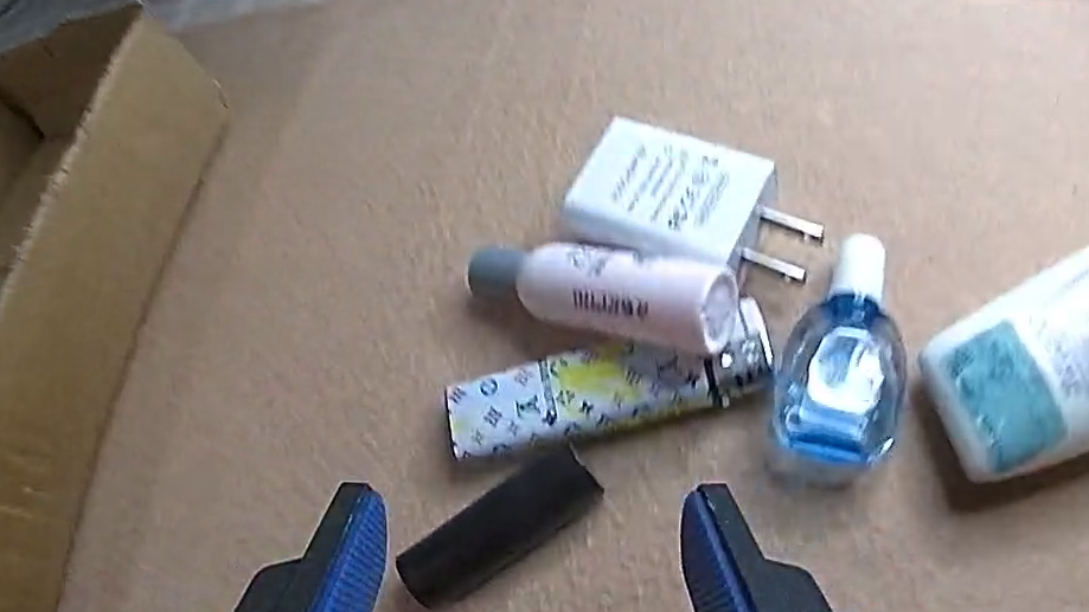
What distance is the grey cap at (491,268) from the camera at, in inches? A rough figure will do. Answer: 8 in
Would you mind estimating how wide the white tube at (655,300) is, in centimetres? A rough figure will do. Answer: 2 cm
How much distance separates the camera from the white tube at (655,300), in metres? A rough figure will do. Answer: 0.16 m
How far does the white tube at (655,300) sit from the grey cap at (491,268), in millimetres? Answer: 51 mm
